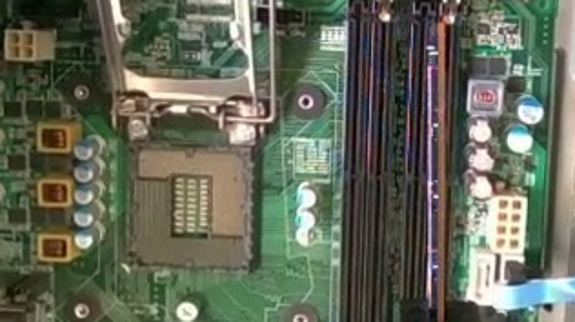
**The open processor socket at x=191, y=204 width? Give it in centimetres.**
~4.0 centimetres.

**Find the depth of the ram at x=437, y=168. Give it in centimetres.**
~22.8 centimetres.

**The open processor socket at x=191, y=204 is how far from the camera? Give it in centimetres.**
~24.1 centimetres.

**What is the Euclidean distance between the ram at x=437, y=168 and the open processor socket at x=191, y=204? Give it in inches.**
~3.3 inches.

